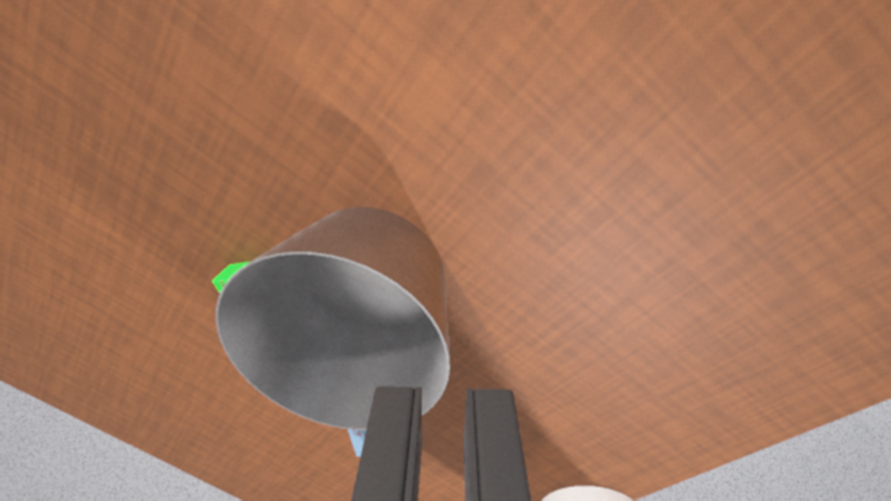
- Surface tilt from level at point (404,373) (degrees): 80
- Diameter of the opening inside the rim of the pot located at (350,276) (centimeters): 12
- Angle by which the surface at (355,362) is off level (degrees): 80
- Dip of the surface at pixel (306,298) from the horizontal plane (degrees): 79
